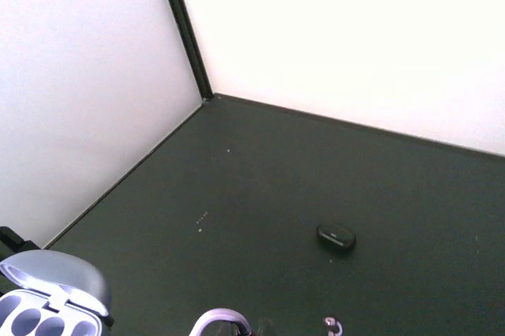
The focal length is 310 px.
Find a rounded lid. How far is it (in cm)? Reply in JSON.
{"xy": [49, 272], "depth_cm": 14.7}
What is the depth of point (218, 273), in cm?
52.7
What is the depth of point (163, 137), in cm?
90.8
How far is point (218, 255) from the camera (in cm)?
55.2
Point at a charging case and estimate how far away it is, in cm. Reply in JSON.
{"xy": [59, 306], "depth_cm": 15.0}
